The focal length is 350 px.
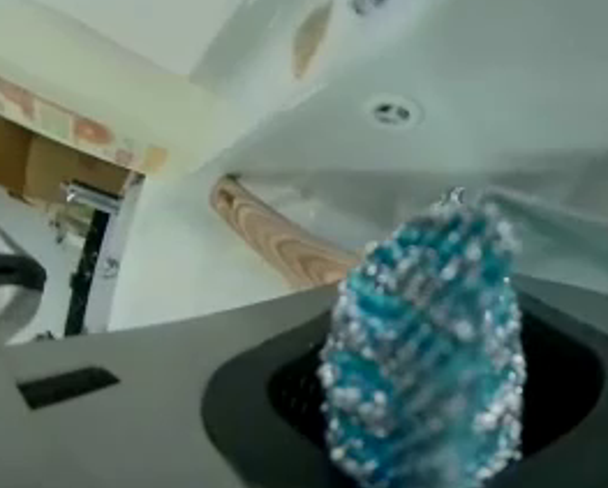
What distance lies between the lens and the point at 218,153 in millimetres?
251

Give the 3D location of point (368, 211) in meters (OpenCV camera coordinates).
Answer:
(0.042, -0.020, 0.238)

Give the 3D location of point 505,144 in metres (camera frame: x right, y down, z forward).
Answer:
(0.092, -0.042, 0.140)

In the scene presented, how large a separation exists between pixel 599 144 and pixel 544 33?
0.254ft

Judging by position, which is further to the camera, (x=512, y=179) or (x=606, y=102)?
(x=512, y=179)

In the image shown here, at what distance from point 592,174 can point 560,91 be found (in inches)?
2.76

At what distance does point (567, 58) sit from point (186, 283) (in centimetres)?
34.3

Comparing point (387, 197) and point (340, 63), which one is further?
point (387, 197)

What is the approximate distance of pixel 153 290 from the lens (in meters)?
0.362

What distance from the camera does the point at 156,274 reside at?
0.366 meters

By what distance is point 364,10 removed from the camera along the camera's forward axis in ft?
0.409

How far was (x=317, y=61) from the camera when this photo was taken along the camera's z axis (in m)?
0.151

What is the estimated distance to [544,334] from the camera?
0.075 m

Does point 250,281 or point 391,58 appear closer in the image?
point 391,58

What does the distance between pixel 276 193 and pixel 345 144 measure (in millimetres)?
97

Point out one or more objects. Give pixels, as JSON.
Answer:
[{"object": "scrubber", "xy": [421, 331]}]

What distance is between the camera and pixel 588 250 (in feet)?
0.498

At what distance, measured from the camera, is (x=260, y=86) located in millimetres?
213
